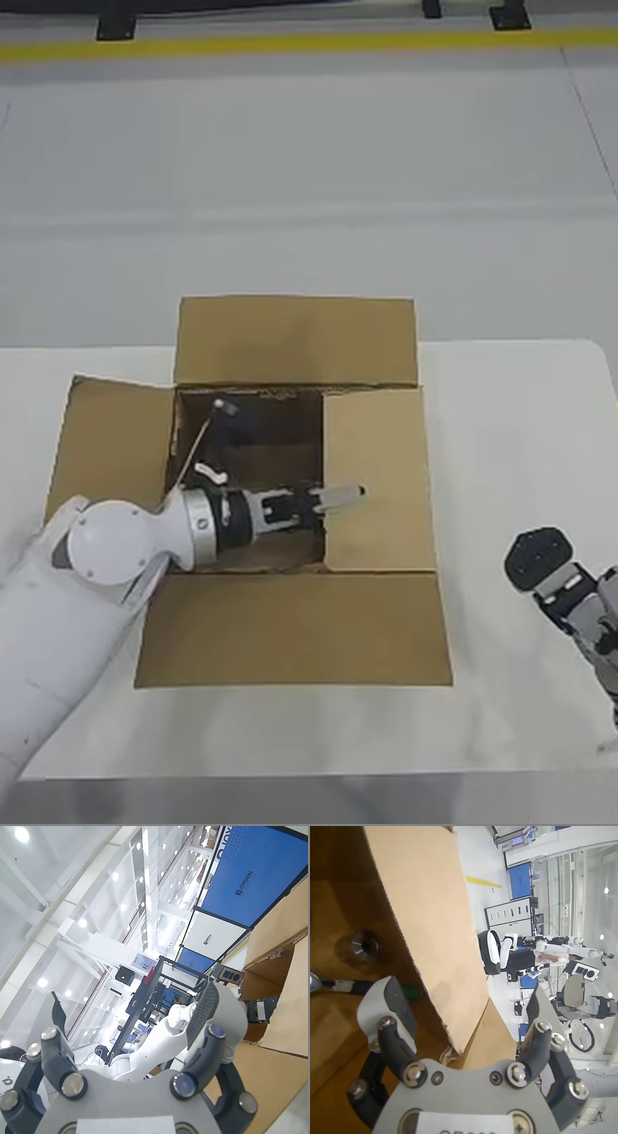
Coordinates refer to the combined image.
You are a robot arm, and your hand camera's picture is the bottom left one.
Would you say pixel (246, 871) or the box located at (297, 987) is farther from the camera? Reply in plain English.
Between pixel (246, 871) and the box located at (297, 987), the one lying at greater depth is pixel (246, 871).
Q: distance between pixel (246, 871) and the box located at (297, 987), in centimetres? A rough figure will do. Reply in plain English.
As the crow flies, pixel (246, 871) to the box located at (297, 987) is 245 cm.
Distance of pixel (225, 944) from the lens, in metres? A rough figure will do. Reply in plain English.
The estimated depth of pixel (225, 944) from the camera is 3.44 m.
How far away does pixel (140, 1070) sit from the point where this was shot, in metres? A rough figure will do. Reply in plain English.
The camera sees pixel (140, 1070) at a depth of 0.48 m.
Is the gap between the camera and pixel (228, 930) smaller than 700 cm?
Yep.
